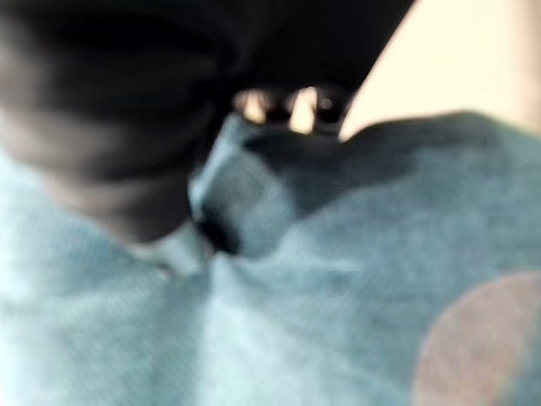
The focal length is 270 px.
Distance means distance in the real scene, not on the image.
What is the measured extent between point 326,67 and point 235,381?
9.7 cm

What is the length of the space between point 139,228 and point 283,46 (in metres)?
0.06

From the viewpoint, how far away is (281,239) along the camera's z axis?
91 mm

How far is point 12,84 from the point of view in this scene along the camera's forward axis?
44 mm

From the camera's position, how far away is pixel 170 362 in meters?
0.09

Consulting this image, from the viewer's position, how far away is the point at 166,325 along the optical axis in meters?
0.09

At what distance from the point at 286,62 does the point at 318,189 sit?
41 mm

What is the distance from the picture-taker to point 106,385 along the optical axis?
0.09 meters

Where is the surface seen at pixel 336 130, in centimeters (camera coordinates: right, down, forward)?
(3.2, -3.5, 11.0)

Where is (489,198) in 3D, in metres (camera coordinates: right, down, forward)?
(0.080, -0.006, 0.092)

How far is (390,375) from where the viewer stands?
3.07 inches

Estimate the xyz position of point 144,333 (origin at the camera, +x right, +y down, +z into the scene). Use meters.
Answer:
(-0.038, 0.039, 0.090)

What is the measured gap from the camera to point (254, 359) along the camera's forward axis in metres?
0.08

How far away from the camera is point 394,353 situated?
0.260ft

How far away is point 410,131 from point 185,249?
9.6cm

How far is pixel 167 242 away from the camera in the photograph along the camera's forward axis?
0.271ft

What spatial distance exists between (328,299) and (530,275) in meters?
0.06

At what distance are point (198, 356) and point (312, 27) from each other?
9.8cm
